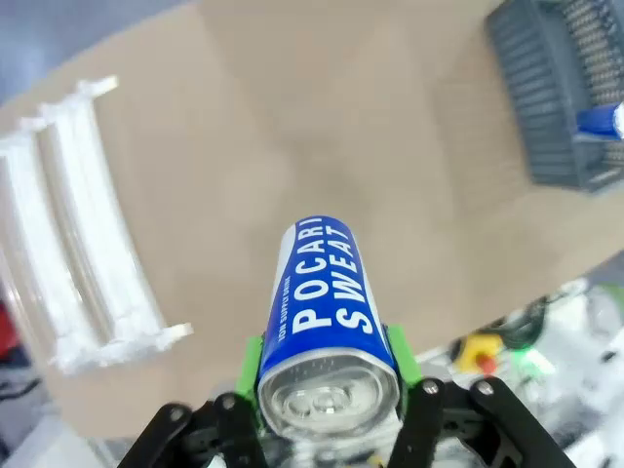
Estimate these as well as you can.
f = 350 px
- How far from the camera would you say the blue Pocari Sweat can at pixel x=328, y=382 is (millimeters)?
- 117 millimeters
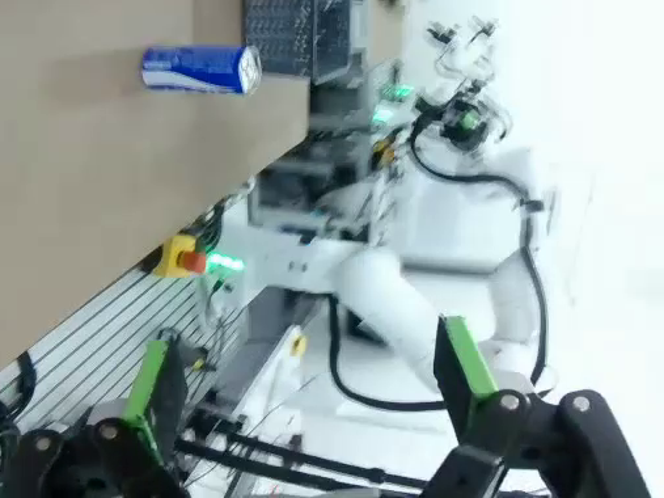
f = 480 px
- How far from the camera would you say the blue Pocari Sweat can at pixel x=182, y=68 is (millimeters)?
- 496 millimeters
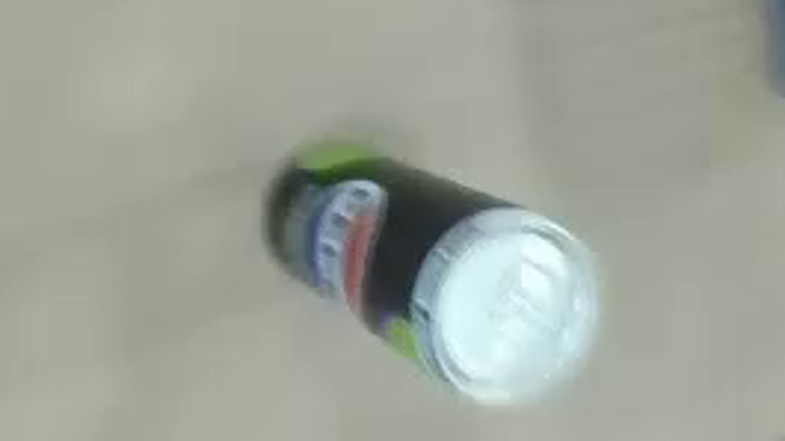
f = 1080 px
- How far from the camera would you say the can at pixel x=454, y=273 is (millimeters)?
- 292 millimeters
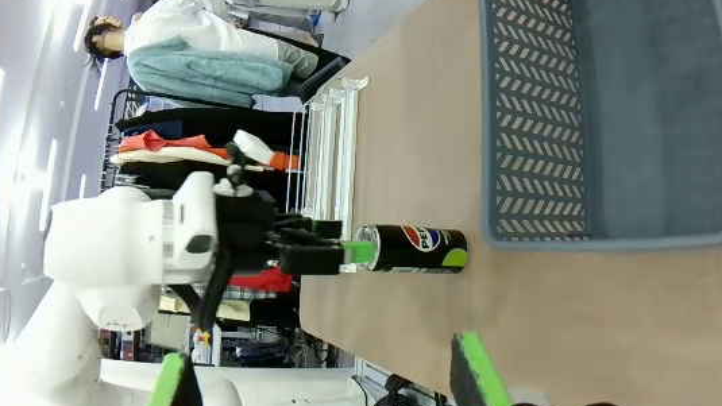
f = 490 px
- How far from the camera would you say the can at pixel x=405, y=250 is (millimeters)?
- 544 millimeters
